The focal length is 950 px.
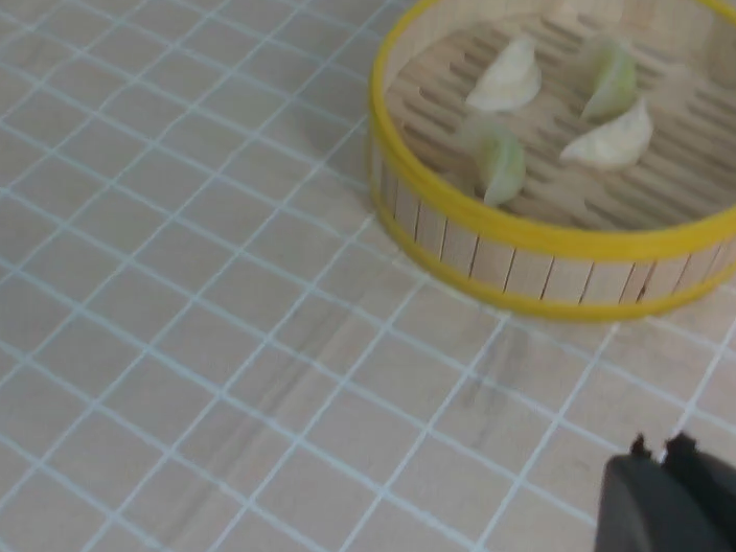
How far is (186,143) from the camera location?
1.932ft

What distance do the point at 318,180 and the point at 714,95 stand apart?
0.235 meters

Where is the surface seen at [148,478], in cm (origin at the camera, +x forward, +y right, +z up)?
(45.1, -10.6, -9.8)

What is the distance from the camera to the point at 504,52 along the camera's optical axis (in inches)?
22.29

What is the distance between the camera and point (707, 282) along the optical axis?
1.680ft

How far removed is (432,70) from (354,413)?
21.8cm

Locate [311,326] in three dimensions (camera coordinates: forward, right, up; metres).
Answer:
(0.505, -0.030, -0.027)

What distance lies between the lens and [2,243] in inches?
21.29

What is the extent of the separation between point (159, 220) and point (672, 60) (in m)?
0.324

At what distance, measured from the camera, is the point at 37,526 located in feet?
1.427

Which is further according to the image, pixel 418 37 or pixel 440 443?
pixel 418 37

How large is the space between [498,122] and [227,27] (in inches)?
8.86

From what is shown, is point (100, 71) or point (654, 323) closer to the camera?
point (654, 323)

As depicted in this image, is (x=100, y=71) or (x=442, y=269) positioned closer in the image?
(x=442, y=269)

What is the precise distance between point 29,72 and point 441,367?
1.164ft

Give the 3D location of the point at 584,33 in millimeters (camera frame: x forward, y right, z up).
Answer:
(610, 134, 151)

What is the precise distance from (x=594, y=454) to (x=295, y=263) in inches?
7.37

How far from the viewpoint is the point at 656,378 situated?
0.490 meters

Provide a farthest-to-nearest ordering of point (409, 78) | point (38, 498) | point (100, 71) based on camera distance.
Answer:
point (100, 71)
point (409, 78)
point (38, 498)

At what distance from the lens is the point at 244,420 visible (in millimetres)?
471

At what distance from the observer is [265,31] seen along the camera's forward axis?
0.654 m

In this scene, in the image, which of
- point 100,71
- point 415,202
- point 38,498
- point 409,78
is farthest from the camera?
point 100,71

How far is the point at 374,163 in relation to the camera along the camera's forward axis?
52.5cm
